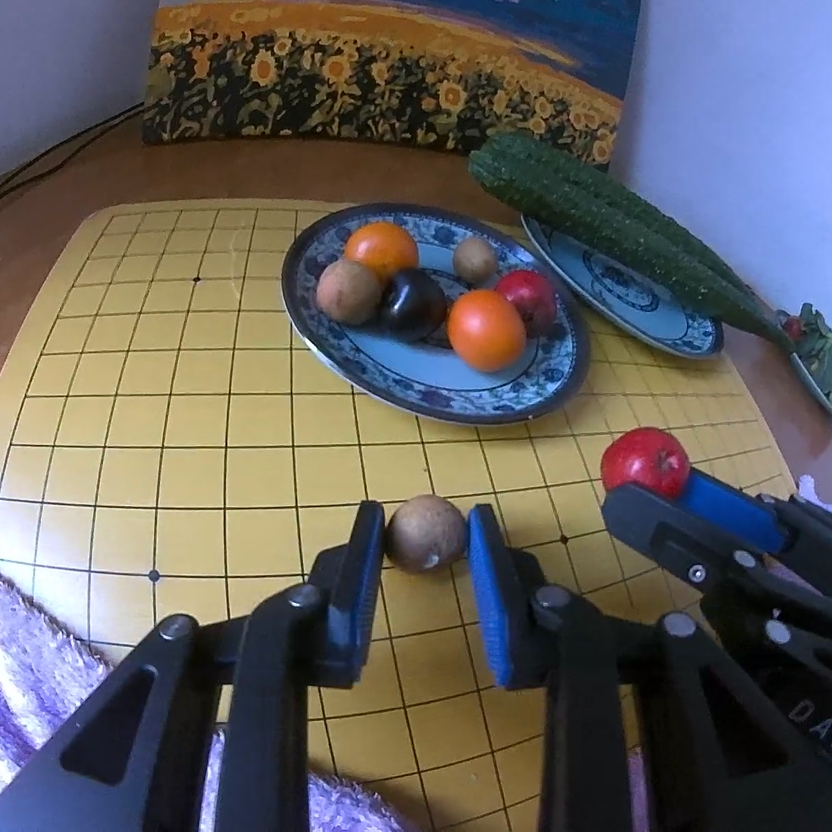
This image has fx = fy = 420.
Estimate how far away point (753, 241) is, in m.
0.397
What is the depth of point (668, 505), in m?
0.102
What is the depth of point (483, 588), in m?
0.090
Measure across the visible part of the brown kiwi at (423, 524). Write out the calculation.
True span ~ 2.2 cm
Edges: (418, 496), (432, 569)
Apparent span = sqrt((432 - 418)**2 + (569 - 496)**2) = 74 px
